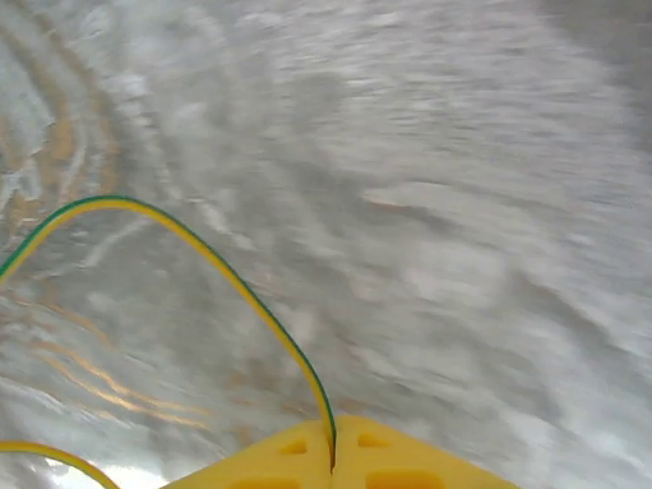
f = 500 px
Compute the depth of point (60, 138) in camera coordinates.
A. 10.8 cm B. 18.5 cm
A
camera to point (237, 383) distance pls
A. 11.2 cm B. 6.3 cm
A
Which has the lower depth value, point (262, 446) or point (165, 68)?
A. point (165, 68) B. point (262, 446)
B
